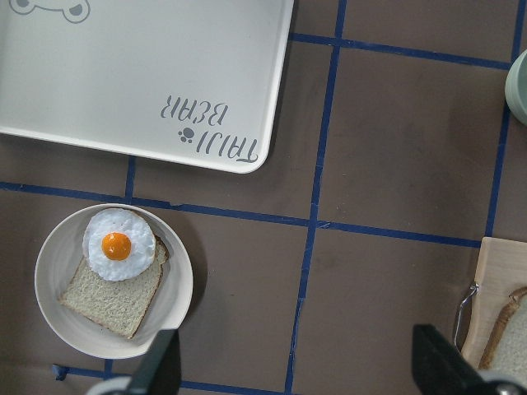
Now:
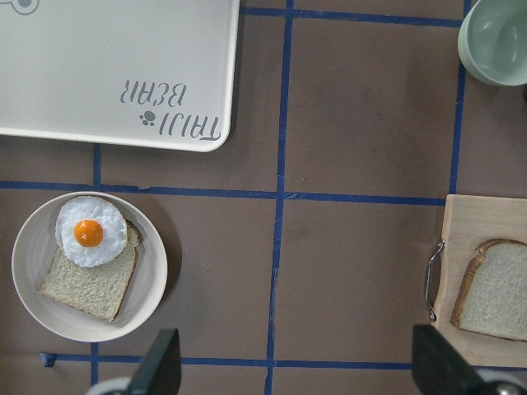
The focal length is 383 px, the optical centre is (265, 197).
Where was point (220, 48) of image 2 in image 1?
[265, 71]
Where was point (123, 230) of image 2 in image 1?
[151, 246]
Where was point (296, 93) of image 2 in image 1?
[338, 122]
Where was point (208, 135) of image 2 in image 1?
[245, 156]
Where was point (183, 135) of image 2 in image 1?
[220, 154]
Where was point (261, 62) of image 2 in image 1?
[305, 88]
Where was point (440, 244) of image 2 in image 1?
[472, 288]
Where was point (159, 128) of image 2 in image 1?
[196, 146]
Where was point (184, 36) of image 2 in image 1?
[231, 57]
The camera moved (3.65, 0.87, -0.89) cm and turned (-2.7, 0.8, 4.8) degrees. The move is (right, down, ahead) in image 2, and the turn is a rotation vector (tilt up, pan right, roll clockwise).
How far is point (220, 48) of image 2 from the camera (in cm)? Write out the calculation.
In image 1: (265, 71)
Lens distortion: small
Without the rotation = (265, 71) rotated by (2.7, -0.8, -4.8) degrees = (248, 51)
Shift in x = 248 - 220 = 28 px
Pixels from centre = 248 - 265 = -17 px
Depth = (focal length × move right - pixels from centre × move ahead) / shift = (383 × 3.65 - (-17) × (-0.89)) / 28 = (1397.95 - 15.13) / 28 = 1382.82 / 28 = 49.4 cm
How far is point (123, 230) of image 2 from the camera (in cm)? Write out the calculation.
In image 1: (151, 246)
Lens distortion: small
Without the rotation = (151, 246) rotated by (2.7, -0.8, -4.8) degrees = (150, 237)
Shift in x = 150 - 123 = 27 px
Pixels from centre = 150 - 265 = -115 px
Depth = (focal length × move right - pixels from centre × move ahead) / shift = (383 × 3.65 - (-115) × (-0.89)) / 27 = (1397.95 - 102.35) / 27 = 1295.6 / 27 = 48.0 cm
